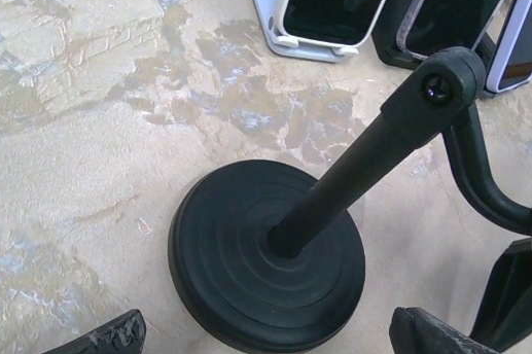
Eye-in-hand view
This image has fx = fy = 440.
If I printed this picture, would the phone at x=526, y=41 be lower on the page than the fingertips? no
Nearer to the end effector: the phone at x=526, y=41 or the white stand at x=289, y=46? the white stand
